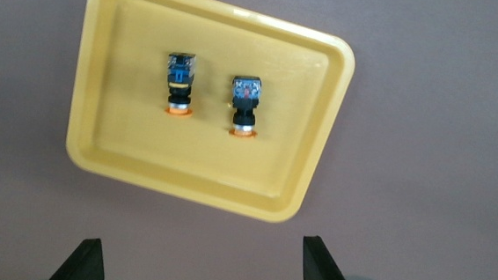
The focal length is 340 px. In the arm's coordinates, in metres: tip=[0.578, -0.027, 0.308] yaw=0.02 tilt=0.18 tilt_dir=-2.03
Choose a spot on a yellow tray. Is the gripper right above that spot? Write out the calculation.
Yellow tray: at (122, 136)
Where the gripper would land: (232, 106)
Gap right in the image ~ -0.159 m
Gap up in the image ~ -0.054 m
Image right, in the arm's axes = (cos(yaw), sin(yaw)) = (cos(0.02), sin(0.02)) = (1.000, 0.020)
Image up, in the arm's axes = (-sin(yaw), cos(yaw)) = (-0.020, 1.000)
Move = gap right * image right + gap up * image up = -0.159 * (1.000, 0.020) + (-0.054) * (-0.020, 1.000) = (-0.158, -0.057) m
Target = tip + move = (0.578, -0.027) + (-0.158, -0.057) = (0.420, -0.084) m
Length of the move = sqrt((-0.158)**2 + (-0.057)**2) = 0.168 m
Lined up (within 0.02 m)? 0.168 >= 0.02, so no
